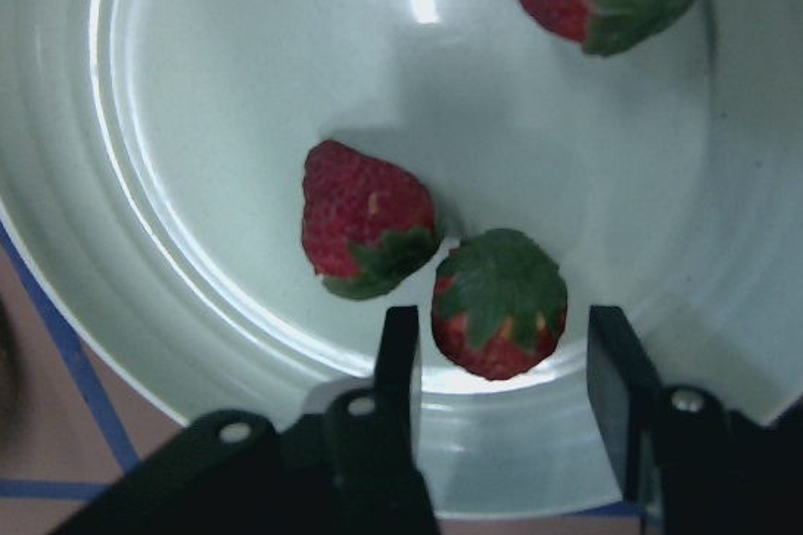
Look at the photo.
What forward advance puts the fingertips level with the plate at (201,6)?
0.011 meters.
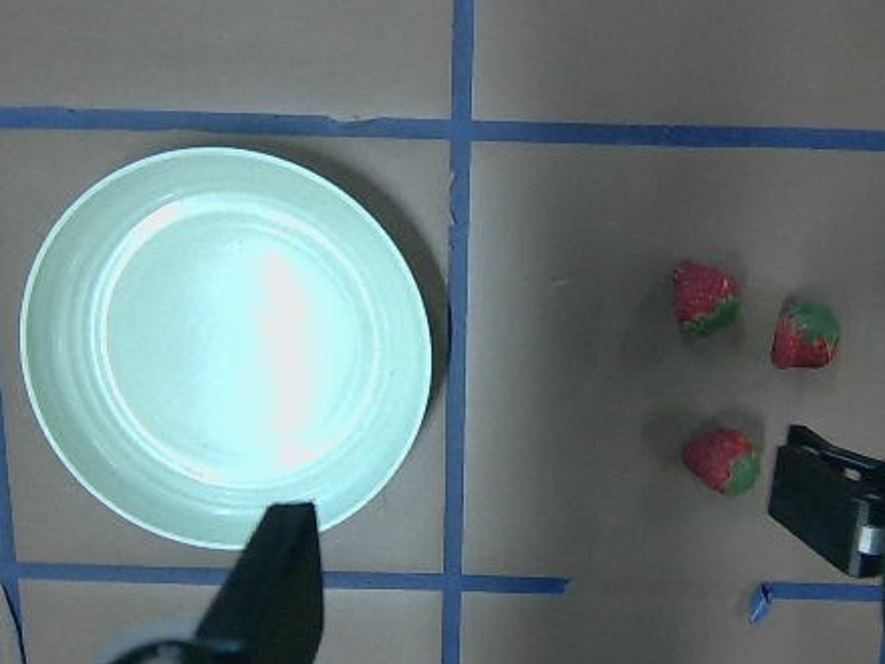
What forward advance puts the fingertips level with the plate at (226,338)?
0.306 meters.
